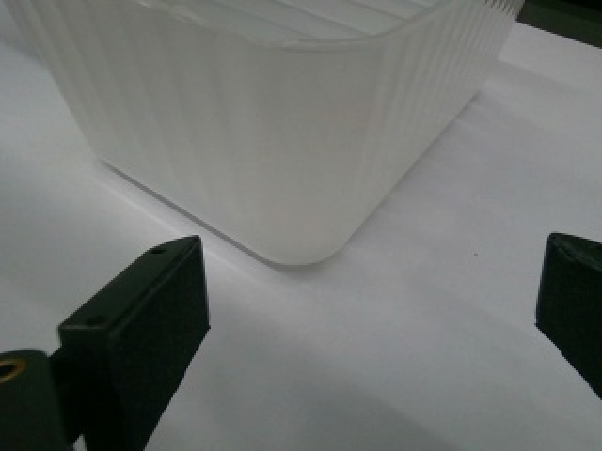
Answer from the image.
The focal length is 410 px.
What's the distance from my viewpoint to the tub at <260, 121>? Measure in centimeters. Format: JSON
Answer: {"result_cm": 10.9}
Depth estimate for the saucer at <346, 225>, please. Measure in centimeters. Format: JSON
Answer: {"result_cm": null}
